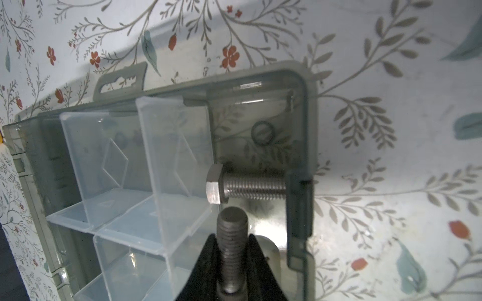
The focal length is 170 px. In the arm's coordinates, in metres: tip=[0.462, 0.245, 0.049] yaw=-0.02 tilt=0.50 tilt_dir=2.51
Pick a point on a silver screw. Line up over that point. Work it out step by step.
Silver screw: pixel (248, 186)
Spot straight below the gripper: (250, 210)
Offset right in the image ~ 0.004 m
Offset up in the image ~ 0.026 m
Image right, in the arm's axes = (cos(yaw), sin(yaw)) = (cos(-0.02), sin(-0.02)) = (1.000, -0.020)
Image up, in the arm's axes = (-sin(yaw), cos(yaw)) = (0.020, 1.000)
Move = offset right * image right + offset up * image up = 0.004 * (1.000, -0.020) + 0.026 * (0.020, 1.000) = (0.005, 0.026) m
Goal = tip + move = (0.462, 0.245) + (0.005, 0.026) = (0.467, 0.271) m
Distance to move = sqrt(0.005**2 + 0.026**2) = 0.026 m
Lined up before moving (within 0.02 m)? 0.026 >= 0.02, so no
